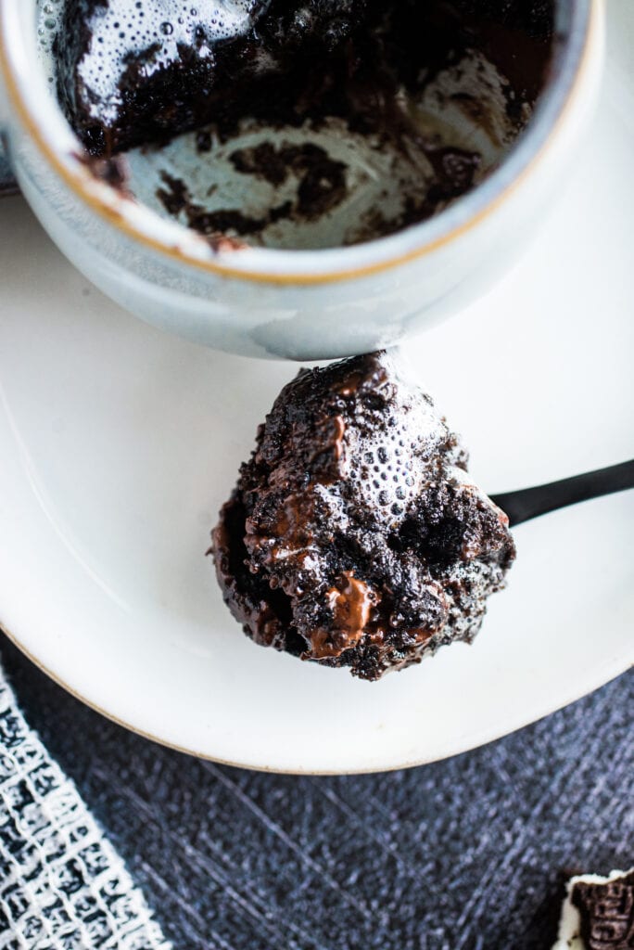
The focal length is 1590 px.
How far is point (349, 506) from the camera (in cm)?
25.1
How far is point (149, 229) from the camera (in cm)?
20.1
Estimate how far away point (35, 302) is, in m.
0.271
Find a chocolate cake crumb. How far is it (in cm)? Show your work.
Pixel: (360, 526)
Edge pixels: (334, 364), (380, 674)
Apparent size = √((380 - 334)² + (674 - 364)²) = 313 px
Real size ≈ 5.0 cm
Distance from the camera = focal length · real size / apparent size = 1590 · 5.0 / 313 = 25.4 cm
